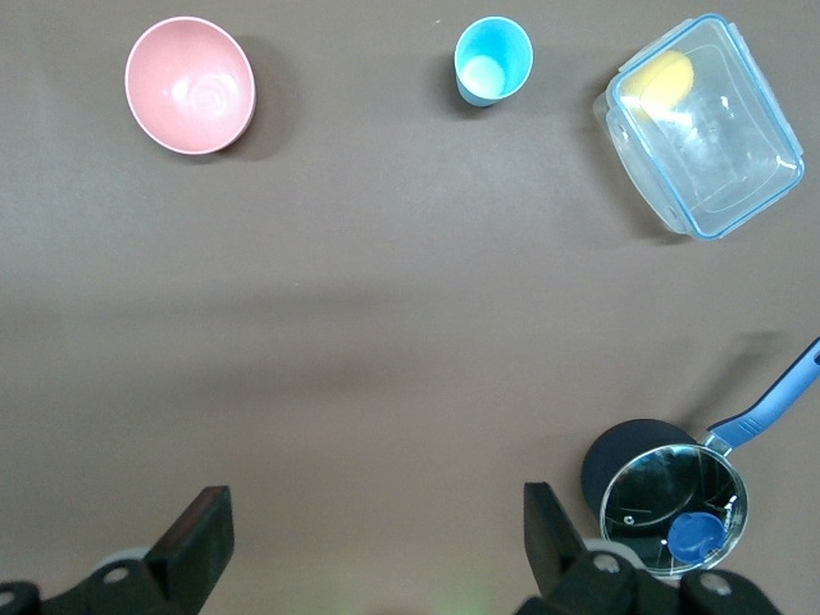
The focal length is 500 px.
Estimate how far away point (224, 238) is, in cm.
59.5
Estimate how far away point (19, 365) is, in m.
0.623
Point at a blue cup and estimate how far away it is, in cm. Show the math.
Position in the image: (493, 50)
Edge pixels: (455, 61), (532, 61)
Size in the image = 532 - 455 = 77 px
Actual size ≈ 8.2 cm
Distance = focal length * actual size / size in the image = 500 * 8.2 / 77 = 53.2 cm
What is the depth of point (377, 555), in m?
0.675
